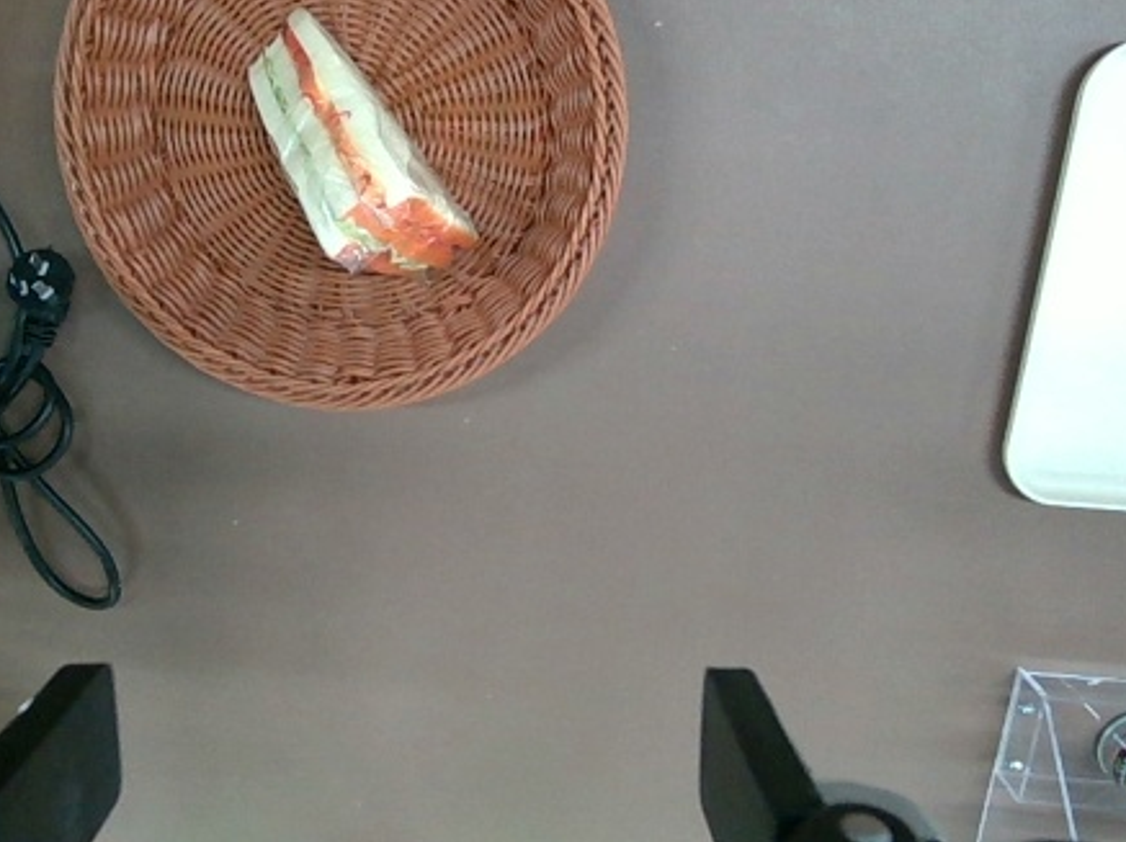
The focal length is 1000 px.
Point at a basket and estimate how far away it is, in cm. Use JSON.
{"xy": [179, 70], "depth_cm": 54.5}
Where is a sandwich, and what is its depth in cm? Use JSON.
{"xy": [351, 153], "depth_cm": 46.0}
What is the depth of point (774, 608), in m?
0.619
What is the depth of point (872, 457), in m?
0.593
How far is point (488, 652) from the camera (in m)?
0.635
